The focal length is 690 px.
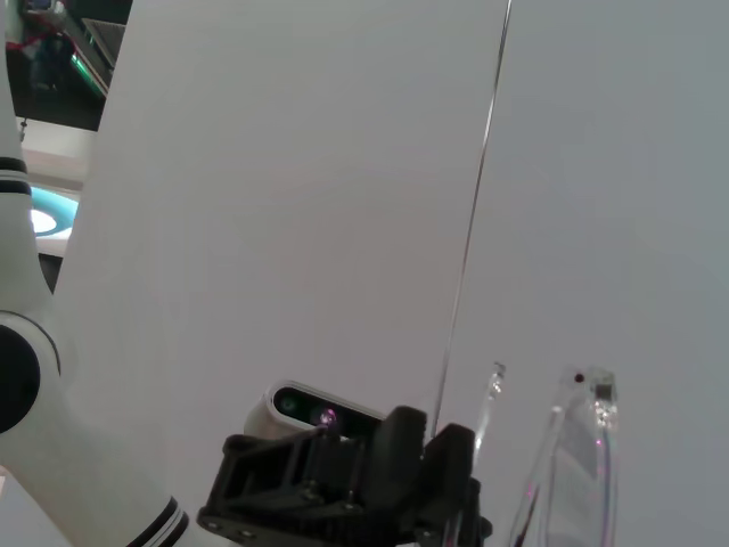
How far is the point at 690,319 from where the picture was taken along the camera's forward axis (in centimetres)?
71.3

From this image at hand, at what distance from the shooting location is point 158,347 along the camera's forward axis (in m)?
0.688

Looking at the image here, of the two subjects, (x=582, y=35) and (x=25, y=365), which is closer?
(x=25, y=365)

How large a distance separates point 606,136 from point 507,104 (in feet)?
0.358

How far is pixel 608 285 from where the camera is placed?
0.719 m

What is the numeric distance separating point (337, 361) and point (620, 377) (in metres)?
0.288

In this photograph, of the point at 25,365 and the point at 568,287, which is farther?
the point at 568,287

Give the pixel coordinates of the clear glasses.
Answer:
(575, 457)

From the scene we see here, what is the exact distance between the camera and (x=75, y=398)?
0.670m

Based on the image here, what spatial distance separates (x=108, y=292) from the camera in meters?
0.696

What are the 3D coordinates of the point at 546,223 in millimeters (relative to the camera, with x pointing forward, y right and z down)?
(724, 182, -54)

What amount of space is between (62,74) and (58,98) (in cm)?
16.3

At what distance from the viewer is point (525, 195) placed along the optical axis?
2.386 feet

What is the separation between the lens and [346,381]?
69.5cm

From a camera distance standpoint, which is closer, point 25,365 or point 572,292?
point 25,365

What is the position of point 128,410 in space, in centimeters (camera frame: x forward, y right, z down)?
(67.2, -23.6, 13.1)

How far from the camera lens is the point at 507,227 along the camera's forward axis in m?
0.724

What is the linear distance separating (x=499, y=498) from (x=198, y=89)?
52.8 centimetres
